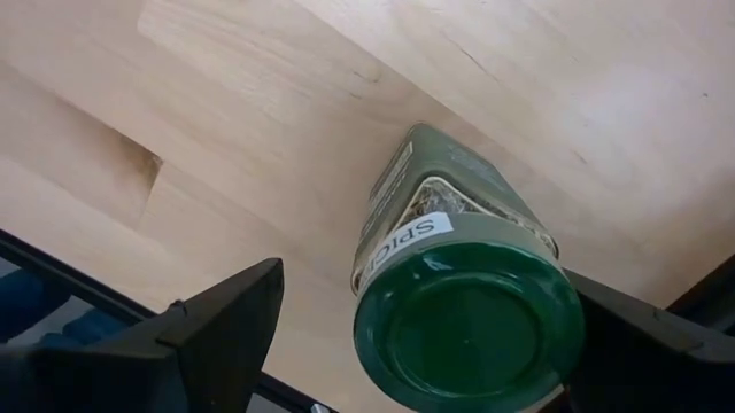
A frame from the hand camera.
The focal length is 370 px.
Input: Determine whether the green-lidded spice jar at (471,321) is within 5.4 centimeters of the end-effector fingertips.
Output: Yes.
